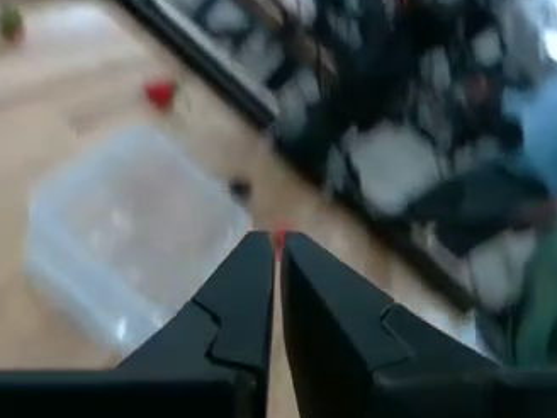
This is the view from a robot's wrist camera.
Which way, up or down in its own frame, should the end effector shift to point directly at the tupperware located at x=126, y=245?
It's down.
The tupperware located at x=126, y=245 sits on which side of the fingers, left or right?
Left, I think.
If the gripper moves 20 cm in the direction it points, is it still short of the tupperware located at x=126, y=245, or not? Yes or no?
Yes.
